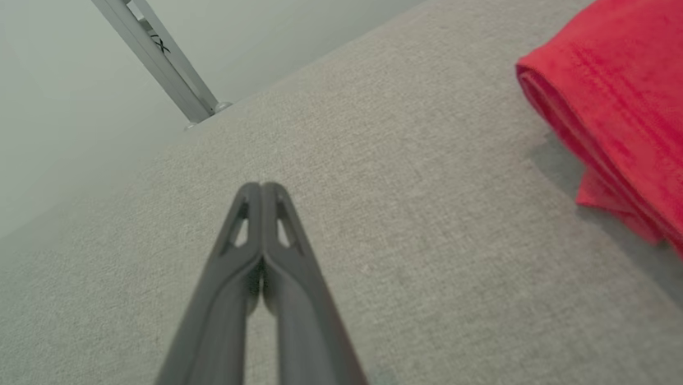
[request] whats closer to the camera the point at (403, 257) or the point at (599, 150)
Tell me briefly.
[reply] Should be the point at (599, 150).
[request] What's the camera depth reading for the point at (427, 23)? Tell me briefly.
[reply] About 0.351 m.
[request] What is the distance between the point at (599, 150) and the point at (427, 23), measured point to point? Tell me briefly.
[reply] 0.241 m or so.
